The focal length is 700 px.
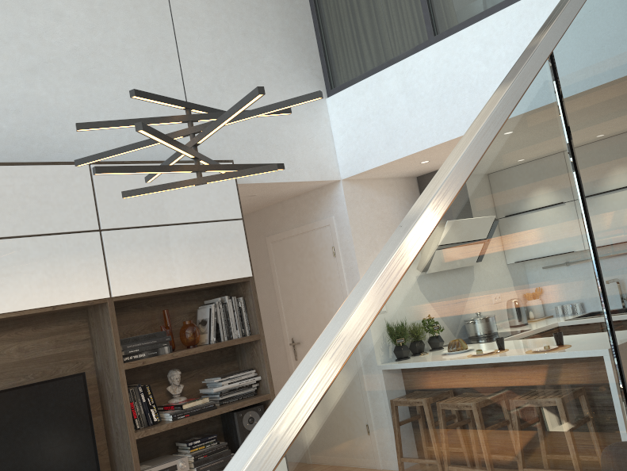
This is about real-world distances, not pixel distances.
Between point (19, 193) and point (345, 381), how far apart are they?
140 inches

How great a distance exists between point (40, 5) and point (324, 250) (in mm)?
2904

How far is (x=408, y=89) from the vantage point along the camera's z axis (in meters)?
5.22

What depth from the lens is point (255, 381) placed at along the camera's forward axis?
4624 mm

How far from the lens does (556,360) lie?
2.77 ft

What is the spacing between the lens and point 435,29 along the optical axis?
5054 millimetres

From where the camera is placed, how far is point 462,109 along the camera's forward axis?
488cm

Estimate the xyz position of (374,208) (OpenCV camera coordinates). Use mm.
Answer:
(525, -235, 6035)

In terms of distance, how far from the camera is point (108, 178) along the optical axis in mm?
4133

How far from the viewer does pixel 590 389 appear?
880 mm

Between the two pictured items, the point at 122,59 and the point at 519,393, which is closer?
the point at 519,393

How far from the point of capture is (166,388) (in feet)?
14.5

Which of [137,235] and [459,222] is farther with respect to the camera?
[137,235]

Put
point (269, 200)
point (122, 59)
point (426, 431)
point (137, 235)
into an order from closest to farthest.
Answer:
point (426, 431) → point (137, 235) → point (122, 59) → point (269, 200)

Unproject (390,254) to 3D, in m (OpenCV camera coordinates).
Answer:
(0.08, 0.02, 0.69)

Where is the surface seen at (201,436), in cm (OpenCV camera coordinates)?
(-70, 127, 445)

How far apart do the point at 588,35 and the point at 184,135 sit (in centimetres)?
191

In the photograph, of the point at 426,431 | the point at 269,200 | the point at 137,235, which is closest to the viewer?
the point at 426,431

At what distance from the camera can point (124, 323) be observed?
4379 millimetres

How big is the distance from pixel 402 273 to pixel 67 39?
14.3 ft

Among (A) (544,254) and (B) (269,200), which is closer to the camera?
(A) (544,254)

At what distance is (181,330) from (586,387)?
3.75 metres

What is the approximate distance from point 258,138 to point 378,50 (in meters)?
1.17
